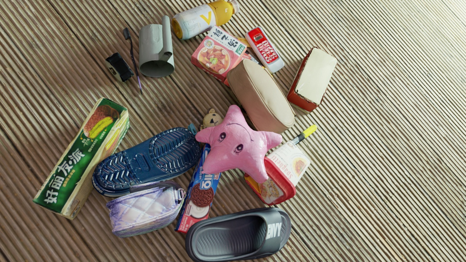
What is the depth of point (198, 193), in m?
0.727
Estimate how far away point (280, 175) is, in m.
0.735
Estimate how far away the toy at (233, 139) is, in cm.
72.2
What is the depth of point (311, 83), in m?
0.872
